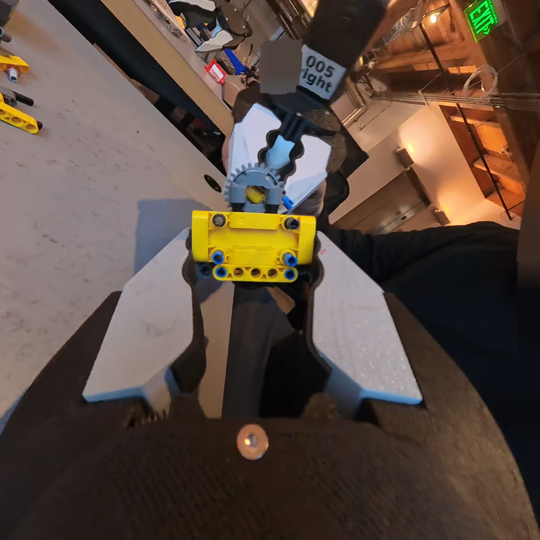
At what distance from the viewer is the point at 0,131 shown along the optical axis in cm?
15.1

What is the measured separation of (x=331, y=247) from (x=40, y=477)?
0.108 meters

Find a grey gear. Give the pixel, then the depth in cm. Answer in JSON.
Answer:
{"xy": [253, 181], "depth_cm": 12.6}

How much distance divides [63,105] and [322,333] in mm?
291

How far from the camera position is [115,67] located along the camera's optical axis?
387 millimetres

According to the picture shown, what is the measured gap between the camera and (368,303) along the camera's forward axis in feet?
0.291

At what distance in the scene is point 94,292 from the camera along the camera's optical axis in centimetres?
14.4

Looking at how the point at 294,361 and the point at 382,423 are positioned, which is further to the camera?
the point at 294,361

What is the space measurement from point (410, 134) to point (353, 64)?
564.5cm

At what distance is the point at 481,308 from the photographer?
289mm

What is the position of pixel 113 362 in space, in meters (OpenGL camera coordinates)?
(-0.040, -0.023, -0.067)

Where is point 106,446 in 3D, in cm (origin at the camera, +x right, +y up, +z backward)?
(-3.0, -3.2, -4.9)

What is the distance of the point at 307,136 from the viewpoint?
196 millimetres

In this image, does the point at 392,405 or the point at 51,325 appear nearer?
the point at 392,405

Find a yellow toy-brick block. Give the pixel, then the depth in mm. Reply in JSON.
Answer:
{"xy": [253, 241], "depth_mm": 124}

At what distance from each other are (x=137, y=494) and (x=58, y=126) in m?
0.259

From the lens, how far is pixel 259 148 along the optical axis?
159 mm

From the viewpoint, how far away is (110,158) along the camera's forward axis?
0.226m

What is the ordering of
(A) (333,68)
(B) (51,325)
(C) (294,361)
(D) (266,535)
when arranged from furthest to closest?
1. (C) (294,361)
2. (A) (333,68)
3. (B) (51,325)
4. (D) (266,535)
